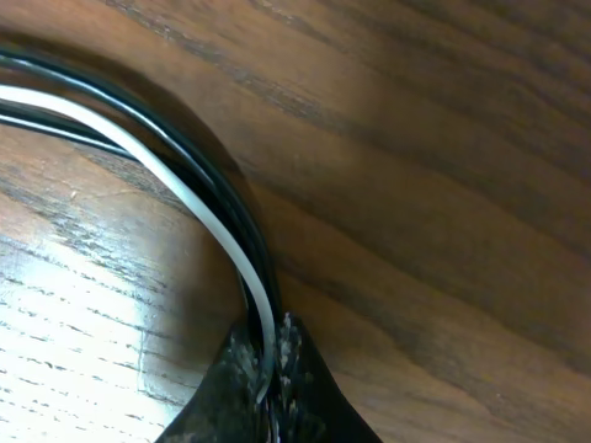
How far is the surface at (458, 112) from where the picture was taken? Round it.
Roughly 0.10m

Where along the depth axis is the surface at (355, 116), counting from the camera? Round it.
Roughly 0.09m

At what distance from the camera does the surface at (171, 262) appear? Round it.
Roughly 0.09m

Can you tell how far the surface at (530, 185) is from the camera? Round it.
Roughly 0.10m

How far is the surface at (171, 262) to the surface at (466, 332)? Round it.
Roughly 0.08m

